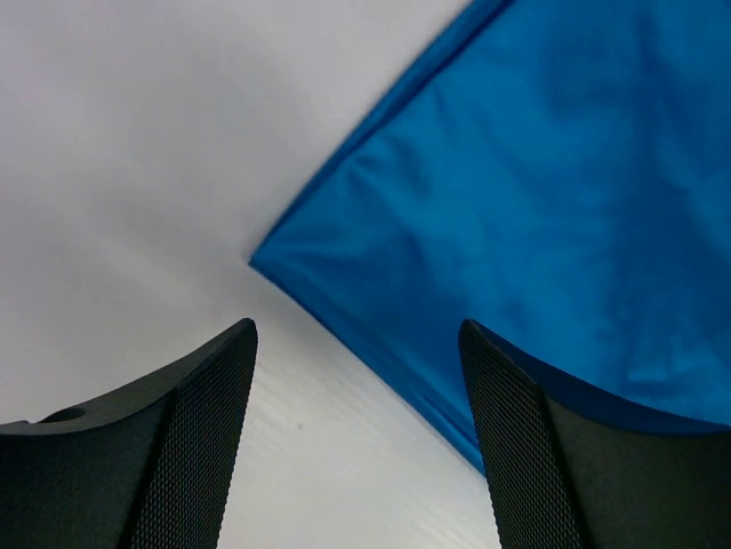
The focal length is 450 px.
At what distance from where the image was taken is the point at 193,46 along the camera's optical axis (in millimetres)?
168

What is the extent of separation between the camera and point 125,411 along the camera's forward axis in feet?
0.25

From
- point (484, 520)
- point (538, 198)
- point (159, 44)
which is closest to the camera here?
point (159, 44)

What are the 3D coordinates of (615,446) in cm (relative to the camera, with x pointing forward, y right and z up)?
(6.0, 3.4, -2.3)

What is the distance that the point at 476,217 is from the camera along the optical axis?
200 millimetres

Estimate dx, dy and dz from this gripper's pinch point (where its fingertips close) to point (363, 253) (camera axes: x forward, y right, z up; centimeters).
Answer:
(4.5, 0.2, 2.8)

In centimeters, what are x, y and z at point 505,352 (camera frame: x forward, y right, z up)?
(11.3, 3.5, -1.9)

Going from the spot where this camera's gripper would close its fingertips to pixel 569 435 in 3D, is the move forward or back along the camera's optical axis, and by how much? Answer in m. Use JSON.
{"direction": "back", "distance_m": 0.076}

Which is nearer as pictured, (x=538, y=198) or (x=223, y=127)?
(x=223, y=127)

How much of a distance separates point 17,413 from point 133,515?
15.9 centimetres

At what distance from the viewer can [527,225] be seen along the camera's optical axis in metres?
0.21

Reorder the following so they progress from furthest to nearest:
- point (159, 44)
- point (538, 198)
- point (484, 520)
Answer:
1. point (484, 520)
2. point (538, 198)
3. point (159, 44)

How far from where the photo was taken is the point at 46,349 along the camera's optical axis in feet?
0.60

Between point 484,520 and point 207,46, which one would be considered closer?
point 207,46

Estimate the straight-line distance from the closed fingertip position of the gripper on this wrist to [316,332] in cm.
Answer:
5.4

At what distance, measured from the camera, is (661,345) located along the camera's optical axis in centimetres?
23.3

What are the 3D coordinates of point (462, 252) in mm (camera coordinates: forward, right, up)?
(202, 43, 11)

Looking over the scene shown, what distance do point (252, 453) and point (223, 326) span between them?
0.06 meters

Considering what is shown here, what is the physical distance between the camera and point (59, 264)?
6.95 inches

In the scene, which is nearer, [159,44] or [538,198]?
[159,44]

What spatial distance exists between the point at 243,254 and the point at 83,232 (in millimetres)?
62

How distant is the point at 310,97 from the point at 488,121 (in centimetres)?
7.6

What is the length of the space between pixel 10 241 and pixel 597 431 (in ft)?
0.67

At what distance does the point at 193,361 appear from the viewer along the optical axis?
0.10 meters

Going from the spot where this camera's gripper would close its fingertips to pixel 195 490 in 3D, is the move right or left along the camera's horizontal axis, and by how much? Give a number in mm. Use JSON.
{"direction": "left", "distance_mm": 34}

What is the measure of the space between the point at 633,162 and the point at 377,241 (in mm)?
127

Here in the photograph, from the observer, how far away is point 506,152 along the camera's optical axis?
0.645 feet
